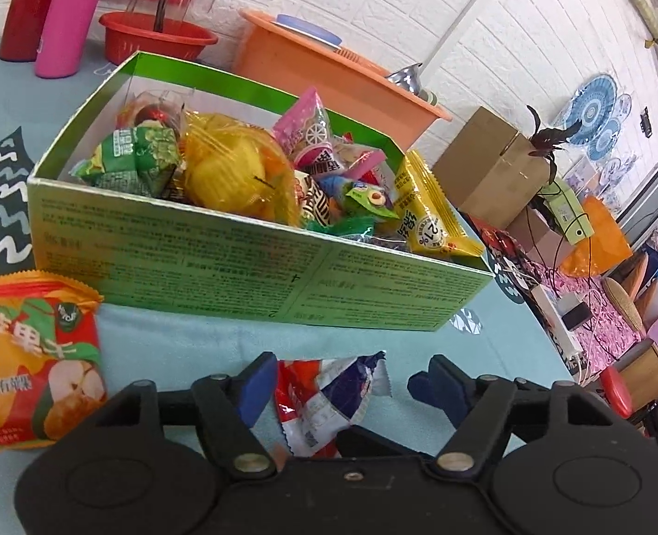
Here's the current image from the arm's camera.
The yellow packet located at x=428, y=221 and the red-white-blue snack packet located at x=326, y=402: which one is nearer to the camera? Answer in JSON.
=> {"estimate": "red-white-blue snack packet"}
Need depth of the pink packet located at x=308, y=124 from the camera. Report lengths in centimetres. Answer in JSON.
=> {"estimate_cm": 22.2}
Find which of the point at x=508, y=206 and the green packet located at x=132, y=156 lies farther from the camera. Answer in JSON.
=> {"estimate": "point at x=508, y=206"}
Distance of the point at x=519, y=117 from the lens, in centimetres? Answer in JSON.
=> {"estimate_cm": 76.4}
